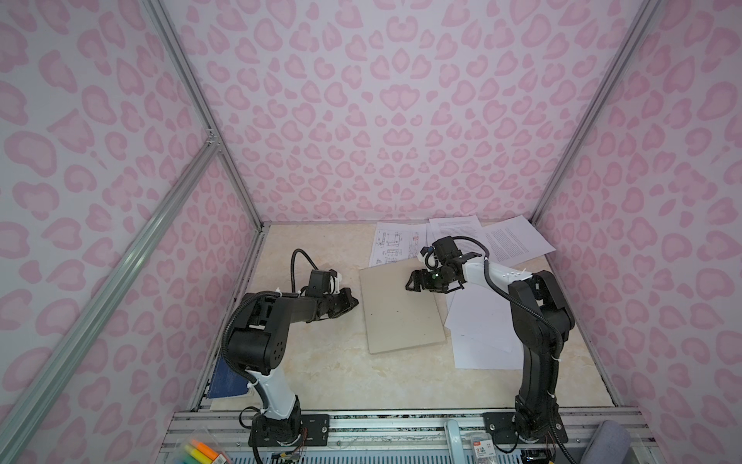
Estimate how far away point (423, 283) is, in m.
0.876
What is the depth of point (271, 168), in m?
1.065
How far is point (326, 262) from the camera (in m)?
1.106
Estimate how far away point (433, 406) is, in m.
0.788
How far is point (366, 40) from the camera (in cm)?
78.4
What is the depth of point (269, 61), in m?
0.811
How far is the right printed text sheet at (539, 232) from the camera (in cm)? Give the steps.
Edges: (522, 214), (556, 249)
Real size ≈ 20.3 cm
Apparent size = √((556 − 522)² + (249 − 214)²) = 49 px
Focal length ≈ 290 px
Distance from the camera = focal length × real size ÷ apparent size = 290 × 20.3 ÷ 49 = 120.1 cm
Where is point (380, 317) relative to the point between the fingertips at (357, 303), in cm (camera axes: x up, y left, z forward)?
-3.4, -7.8, -5.7
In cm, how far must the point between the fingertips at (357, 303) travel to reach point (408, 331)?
19.7
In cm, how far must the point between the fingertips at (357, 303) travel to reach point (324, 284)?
20.1
